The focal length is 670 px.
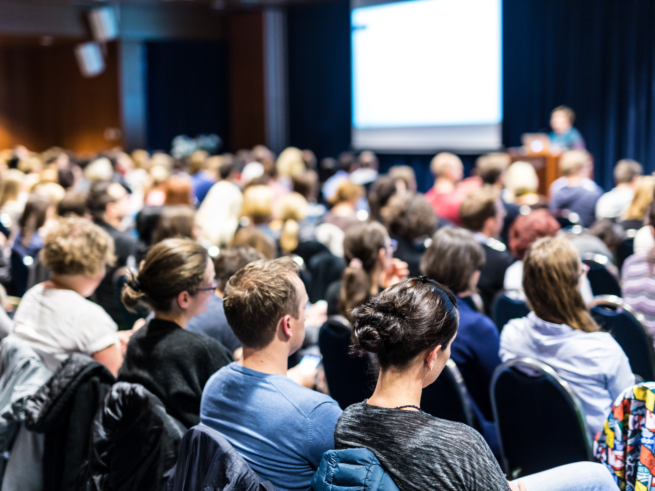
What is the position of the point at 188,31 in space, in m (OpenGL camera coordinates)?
(-2.93, 4.50, -14.11)

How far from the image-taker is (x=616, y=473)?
1862mm

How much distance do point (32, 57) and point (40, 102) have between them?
116 cm

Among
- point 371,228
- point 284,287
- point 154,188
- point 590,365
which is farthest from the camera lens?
point 154,188

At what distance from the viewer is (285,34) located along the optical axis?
559 inches

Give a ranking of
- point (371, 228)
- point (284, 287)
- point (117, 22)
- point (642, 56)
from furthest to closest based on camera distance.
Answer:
point (117, 22), point (642, 56), point (371, 228), point (284, 287)

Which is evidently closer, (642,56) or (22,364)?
(22,364)

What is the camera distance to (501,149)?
10.4 m

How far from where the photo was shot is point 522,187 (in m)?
6.22

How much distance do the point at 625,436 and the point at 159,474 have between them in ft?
4.36

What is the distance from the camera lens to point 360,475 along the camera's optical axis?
1.42m

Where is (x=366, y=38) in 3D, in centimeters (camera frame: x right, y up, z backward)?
(71, 379, -1236)

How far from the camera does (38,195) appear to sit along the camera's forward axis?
4826mm

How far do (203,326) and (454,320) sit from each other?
137 centimetres

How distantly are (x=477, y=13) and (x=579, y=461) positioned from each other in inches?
363

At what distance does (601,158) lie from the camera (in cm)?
950

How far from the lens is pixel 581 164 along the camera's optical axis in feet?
20.6

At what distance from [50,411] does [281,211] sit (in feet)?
11.0

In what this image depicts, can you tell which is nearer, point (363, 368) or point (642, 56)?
point (363, 368)

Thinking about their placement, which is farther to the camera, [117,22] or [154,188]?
[117,22]

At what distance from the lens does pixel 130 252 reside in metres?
4.46

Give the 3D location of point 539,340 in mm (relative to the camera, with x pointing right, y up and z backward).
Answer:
(750, -338, -2397)

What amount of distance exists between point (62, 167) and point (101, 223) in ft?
13.1
